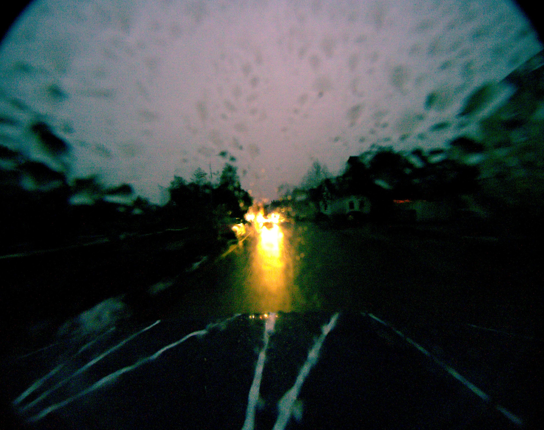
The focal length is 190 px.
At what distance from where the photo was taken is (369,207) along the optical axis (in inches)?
1104

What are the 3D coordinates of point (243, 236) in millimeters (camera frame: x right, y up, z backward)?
(-2442, -1577, -15615)

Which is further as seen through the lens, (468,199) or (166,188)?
(166,188)

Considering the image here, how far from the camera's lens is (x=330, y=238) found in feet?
44.6

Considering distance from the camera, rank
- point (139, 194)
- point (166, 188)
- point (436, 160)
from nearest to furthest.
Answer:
point (436, 160)
point (166, 188)
point (139, 194)

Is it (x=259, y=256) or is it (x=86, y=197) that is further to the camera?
(x=86, y=197)

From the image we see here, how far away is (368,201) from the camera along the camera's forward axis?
2844 cm

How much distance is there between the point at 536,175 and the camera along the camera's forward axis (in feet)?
35.7

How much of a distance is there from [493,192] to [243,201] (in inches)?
1327

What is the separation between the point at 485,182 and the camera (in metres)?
12.6

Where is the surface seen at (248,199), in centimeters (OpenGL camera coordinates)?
(-583, 412, -4590)

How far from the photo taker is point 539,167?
1077 cm

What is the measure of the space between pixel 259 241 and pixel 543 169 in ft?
54.6

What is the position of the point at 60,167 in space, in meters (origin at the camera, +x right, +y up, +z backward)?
(-7.49, 1.77, -6.75)

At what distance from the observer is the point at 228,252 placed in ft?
28.4

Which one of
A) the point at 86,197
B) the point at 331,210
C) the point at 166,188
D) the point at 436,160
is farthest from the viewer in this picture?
the point at 331,210

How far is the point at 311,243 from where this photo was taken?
36.7 feet

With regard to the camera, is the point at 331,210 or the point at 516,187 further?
the point at 331,210

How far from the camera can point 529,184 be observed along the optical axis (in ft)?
36.7

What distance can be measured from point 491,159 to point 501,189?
7.25ft

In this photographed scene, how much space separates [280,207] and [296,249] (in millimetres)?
58335

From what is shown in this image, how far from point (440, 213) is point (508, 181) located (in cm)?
880

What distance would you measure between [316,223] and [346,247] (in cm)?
2297
